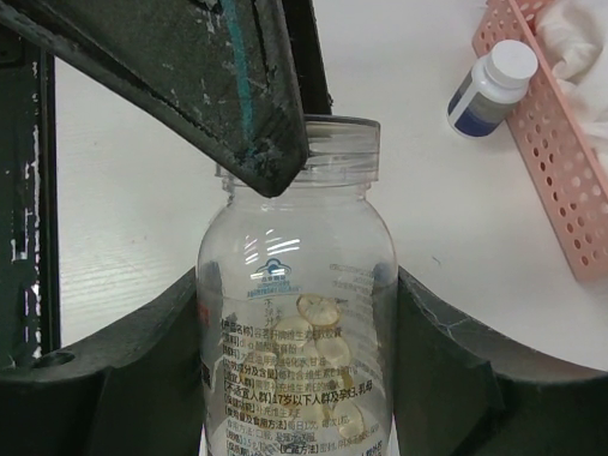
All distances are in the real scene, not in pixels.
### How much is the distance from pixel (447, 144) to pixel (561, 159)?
~97 millimeters

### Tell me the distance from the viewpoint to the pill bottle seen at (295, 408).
~99 millimeters

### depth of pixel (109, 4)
~80 millimeters

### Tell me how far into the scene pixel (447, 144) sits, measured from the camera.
~437 millimeters

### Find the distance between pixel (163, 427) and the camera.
~89 millimeters

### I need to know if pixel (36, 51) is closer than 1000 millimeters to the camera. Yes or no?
yes

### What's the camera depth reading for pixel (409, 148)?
~432 millimeters

